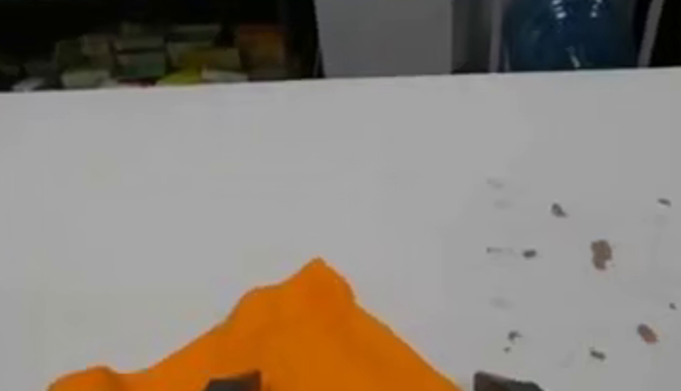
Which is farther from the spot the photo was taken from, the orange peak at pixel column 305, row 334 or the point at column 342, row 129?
point at column 342, row 129
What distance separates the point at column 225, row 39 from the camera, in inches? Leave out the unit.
71.3
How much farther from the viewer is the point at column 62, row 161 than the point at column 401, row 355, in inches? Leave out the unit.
5.3
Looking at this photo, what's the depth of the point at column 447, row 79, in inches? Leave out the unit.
15.3
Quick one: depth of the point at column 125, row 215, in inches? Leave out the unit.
12.9
